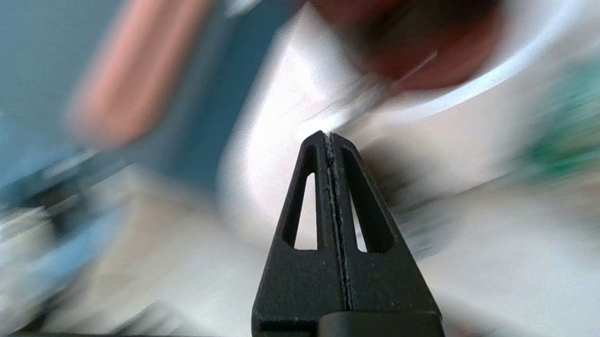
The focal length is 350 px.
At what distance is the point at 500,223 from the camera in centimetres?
43.0

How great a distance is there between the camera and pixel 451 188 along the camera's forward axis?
0.45 metres

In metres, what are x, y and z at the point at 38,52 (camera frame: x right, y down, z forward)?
(-0.730, -0.324, 0.947)

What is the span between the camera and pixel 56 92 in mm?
976

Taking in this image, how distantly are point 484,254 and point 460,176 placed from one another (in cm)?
9.9

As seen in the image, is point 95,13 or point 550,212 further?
point 95,13

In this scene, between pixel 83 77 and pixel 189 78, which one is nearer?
pixel 83 77

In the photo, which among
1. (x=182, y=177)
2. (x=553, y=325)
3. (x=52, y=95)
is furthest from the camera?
(x=182, y=177)

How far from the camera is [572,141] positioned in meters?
0.35

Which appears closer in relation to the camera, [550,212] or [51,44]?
[550,212]

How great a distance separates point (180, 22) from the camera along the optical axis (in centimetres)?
116.4

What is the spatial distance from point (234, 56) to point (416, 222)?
107.2 centimetres

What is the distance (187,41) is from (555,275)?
1.28m

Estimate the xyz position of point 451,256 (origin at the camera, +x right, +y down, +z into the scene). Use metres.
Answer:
(0.190, 0.110, 0.444)

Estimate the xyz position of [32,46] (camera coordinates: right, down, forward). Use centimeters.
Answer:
(-73.7, -33.7, 93.2)

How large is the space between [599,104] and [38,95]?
1183mm

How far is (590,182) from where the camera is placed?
1.156ft

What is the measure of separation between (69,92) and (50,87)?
0.06 meters

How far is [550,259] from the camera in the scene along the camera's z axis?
0.40 meters

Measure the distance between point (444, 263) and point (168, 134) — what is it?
1.09 meters

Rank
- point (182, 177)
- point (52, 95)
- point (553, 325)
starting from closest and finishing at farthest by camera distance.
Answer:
point (553, 325) → point (52, 95) → point (182, 177)

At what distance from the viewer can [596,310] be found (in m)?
0.36

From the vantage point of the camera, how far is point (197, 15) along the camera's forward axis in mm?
1230
